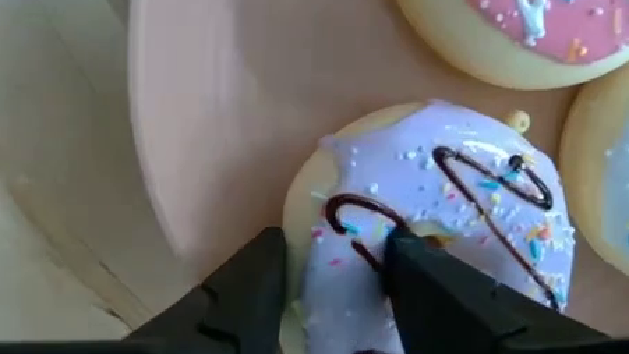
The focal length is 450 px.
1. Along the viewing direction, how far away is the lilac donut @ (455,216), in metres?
The camera is 0.100 m from the lilac donut @ (455,216).
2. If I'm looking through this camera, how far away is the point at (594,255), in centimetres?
The camera is 14.2 cm from the point at (594,255).
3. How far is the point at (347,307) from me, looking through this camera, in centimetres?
About 9.9 cm.
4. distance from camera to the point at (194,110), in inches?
The point at (194,110) sits about 4.2 in away.
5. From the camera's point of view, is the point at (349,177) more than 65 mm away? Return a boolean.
true
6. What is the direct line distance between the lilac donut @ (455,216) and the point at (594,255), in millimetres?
That's roughly 71 mm.
